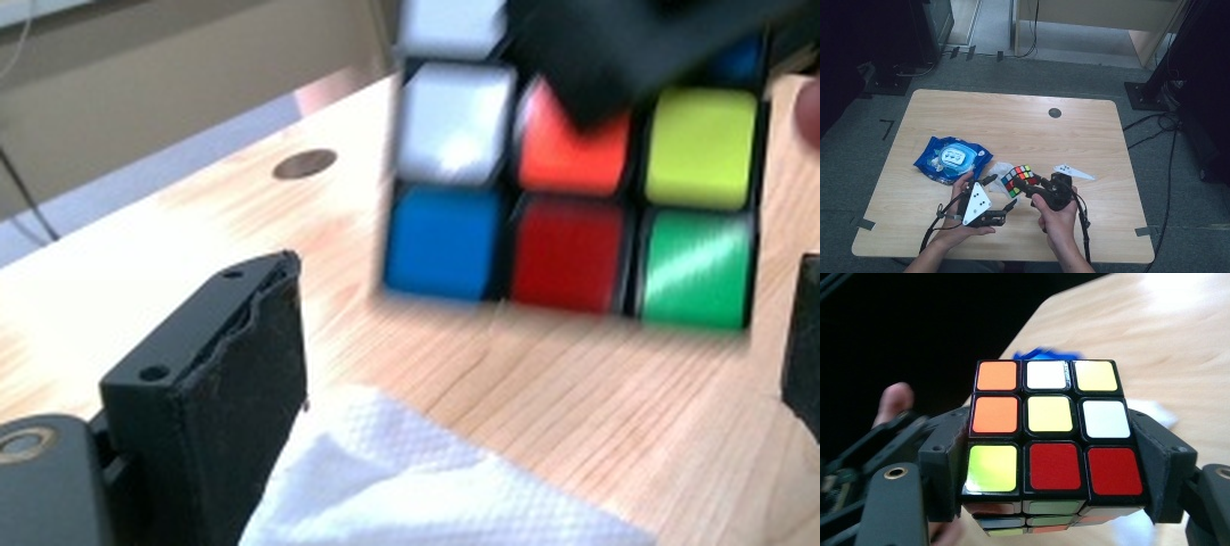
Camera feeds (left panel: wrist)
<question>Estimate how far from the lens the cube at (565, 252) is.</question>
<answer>roughly 9.6 centimetres</answer>
